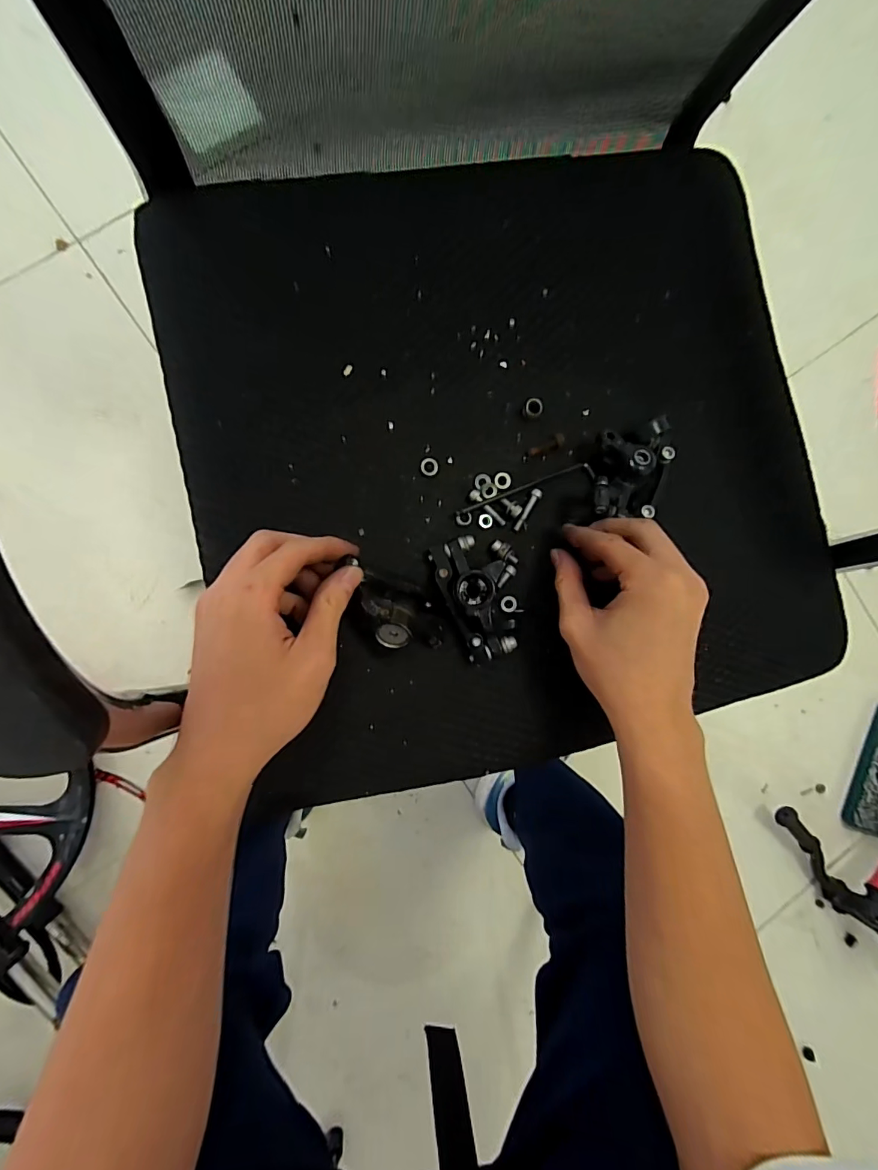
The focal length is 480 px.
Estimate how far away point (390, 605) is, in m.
0.296
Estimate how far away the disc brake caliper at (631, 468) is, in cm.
34.1
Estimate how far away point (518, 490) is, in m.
0.343
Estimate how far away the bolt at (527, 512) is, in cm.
34.8
